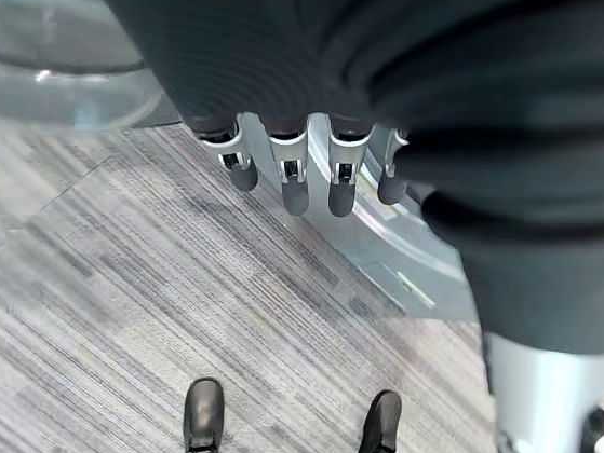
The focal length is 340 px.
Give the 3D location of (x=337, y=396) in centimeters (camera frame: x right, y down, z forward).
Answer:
(7.0, 33.7, 64.4)

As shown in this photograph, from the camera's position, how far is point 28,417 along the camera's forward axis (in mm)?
557

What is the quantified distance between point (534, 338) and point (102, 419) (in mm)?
710

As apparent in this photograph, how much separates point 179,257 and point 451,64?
2.031ft

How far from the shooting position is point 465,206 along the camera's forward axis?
0.197 feet

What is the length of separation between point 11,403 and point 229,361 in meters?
0.34

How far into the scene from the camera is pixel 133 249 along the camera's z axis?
604 millimetres

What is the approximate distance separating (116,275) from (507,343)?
64.3 centimetres

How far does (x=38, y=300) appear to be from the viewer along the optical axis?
58.1 centimetres

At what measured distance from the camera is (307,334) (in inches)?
25.37

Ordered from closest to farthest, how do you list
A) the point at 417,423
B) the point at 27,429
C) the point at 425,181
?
the point at 425,181, the point at 27,429, the point at 417,423

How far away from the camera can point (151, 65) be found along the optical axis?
8.0 centimetres

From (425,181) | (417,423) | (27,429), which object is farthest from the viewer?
(417,423)

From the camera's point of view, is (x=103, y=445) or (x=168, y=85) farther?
(x=103, y=445)

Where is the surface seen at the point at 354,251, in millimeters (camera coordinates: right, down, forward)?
(101, 49, 634)

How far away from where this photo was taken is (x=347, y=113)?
77mm

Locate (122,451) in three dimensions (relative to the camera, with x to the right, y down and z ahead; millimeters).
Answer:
(-307, 387, 577)

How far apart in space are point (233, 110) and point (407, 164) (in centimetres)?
4.6

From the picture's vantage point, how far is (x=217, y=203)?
0.64m

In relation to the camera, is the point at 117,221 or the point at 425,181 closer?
the point at 425,181

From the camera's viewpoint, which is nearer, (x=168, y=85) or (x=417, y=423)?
(x=168, y=85)

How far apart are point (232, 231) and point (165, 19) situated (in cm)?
58.6

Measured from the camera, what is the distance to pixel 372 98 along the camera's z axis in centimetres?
6.5
